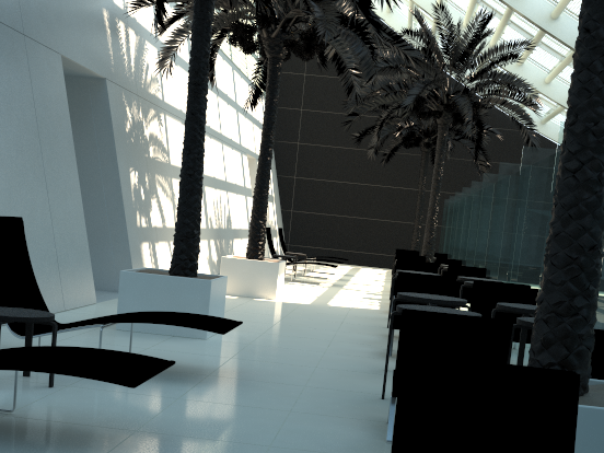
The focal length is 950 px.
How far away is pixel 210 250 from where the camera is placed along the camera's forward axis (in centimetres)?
2123

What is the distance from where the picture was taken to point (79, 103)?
14.9m

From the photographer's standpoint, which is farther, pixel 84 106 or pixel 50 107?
pixel 84 106

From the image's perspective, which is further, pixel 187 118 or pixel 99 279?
pixel 99 279

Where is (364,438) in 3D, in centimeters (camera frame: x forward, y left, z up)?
(611, -41, -138)

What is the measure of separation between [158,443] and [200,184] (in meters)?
5.70

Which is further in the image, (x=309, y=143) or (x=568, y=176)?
(x=309, y=143)

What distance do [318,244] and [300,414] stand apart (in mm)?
28732

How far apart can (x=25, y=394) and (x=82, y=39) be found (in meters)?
8.47

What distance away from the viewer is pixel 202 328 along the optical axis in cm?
745

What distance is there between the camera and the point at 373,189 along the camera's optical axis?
3525 cm

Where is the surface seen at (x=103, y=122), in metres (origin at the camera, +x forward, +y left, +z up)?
(14.89, 3.01, 1.56)

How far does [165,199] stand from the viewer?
17.7 m

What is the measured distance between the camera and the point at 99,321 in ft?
25.4

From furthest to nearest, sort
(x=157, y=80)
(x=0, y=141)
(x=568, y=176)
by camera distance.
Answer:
1. (x=157, y=80)
2. (x=0, y=141)
3. (x=568, y=176)

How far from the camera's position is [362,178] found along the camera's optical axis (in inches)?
1390

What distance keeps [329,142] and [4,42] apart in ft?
81.2

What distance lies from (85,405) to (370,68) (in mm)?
10534

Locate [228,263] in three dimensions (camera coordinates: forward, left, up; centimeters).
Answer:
(1638, 126, -64)

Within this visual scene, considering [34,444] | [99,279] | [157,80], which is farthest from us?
[157,80]

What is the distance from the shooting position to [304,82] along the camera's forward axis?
35.5m

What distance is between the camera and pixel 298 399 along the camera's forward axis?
725 centimetres

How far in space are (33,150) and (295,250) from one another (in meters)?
24.3
